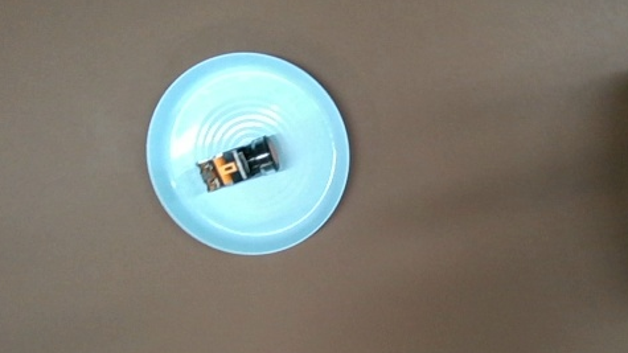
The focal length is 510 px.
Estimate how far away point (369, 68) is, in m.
0.48
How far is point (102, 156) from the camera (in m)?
0.48
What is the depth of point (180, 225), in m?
0.48
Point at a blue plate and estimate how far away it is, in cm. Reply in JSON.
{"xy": [234, 98], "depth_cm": 47.4}
